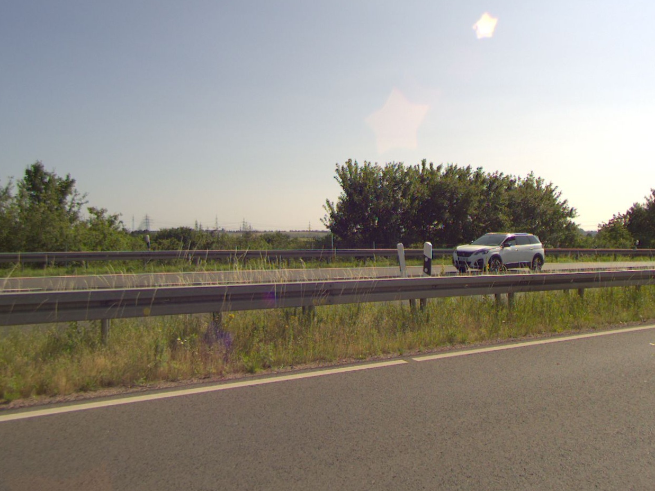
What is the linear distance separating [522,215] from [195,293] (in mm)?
34079

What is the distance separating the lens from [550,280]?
9399mm

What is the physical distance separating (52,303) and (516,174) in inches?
1422

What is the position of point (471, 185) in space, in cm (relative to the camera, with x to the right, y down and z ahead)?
(876, -351, 3163)

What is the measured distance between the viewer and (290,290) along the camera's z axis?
6705 millimetres

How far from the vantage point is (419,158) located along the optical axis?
105 feet

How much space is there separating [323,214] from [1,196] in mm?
15893

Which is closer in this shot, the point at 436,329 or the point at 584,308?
the point at 436,329

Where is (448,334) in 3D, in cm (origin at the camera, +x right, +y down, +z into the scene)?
(170, 119, 737)

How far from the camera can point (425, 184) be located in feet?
107

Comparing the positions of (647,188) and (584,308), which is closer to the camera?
(584,308)

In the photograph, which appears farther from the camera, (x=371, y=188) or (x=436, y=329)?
(x=371, y=188)

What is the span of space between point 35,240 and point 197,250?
6366 millimetres

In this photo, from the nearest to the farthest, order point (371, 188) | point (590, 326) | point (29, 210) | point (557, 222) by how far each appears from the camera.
point (590, 326)
point (29, 210)
point (371, 188)
point (557, 222)

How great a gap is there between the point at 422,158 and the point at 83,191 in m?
19.2

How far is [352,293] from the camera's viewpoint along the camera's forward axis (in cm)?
709

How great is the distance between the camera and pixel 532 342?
6856 mm

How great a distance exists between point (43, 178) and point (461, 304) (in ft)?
65.7

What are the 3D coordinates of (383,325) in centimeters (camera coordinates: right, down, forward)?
(79, 108, 739)

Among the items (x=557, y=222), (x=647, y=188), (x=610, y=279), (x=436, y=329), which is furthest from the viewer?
(x=647, y=188)

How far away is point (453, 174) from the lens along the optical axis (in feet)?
101

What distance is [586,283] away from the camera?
9.88 metres

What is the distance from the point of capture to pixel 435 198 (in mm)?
30530
